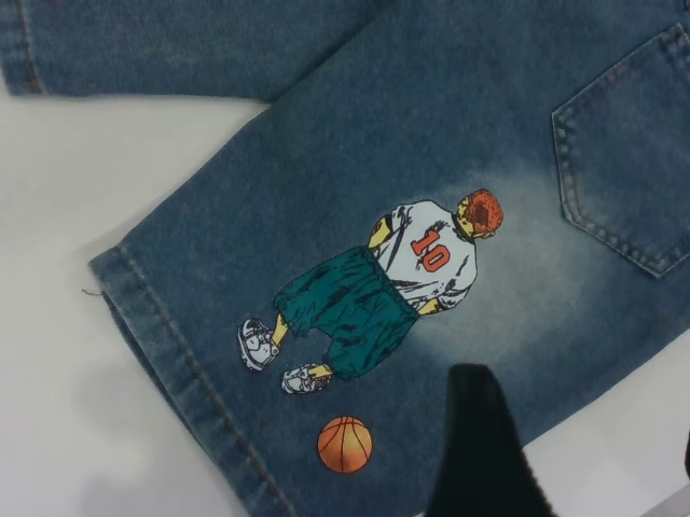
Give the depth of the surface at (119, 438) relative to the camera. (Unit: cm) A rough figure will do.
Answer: 32 cm.
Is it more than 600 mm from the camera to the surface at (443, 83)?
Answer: No.
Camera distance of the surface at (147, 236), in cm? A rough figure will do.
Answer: 33 cm.
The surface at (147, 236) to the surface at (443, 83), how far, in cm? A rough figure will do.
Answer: 18 cm.
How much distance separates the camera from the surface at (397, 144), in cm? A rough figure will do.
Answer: 36 cm.
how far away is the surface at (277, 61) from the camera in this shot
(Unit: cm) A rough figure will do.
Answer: 36 cm.
